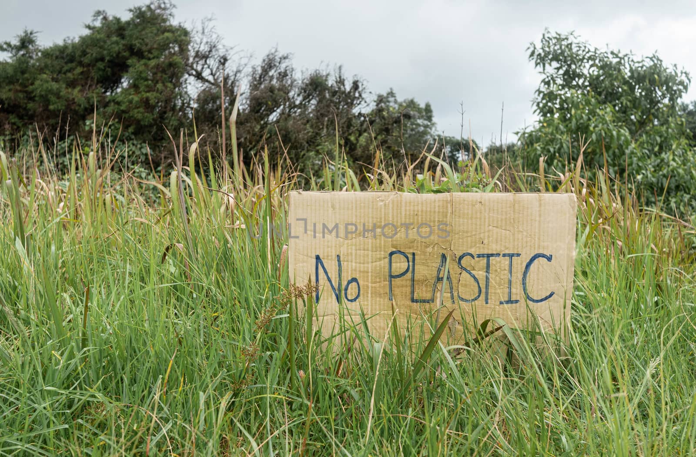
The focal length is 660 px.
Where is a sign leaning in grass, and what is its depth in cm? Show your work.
Pixel: (434, 258)
Opposite edges: (288, 252), (572, 263)
Size in pixels = √((572 - 288)² + (263 - 252)²) = 284 px
Actual size ≈ 74.0 cm
Distance from the camera = focal length · actual size / size in pixels = 660 · 74.0 / 284 = 172.0 cm
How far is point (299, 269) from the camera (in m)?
1.727
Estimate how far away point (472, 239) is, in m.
1.724
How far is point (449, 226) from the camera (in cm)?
172.2
